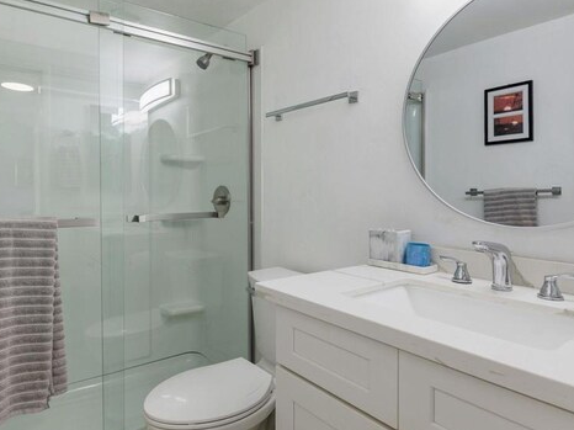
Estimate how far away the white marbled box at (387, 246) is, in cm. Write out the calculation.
Opposite edges: (368, 239), (411, 239)
Physical span: about 14.7 cm
Apparent span = 411 - 368 = 43 px
Focal length: about 380 px
Depth = focal length * physical span / apparent span = 380 * 14.7 / 43 = 129.9 cm
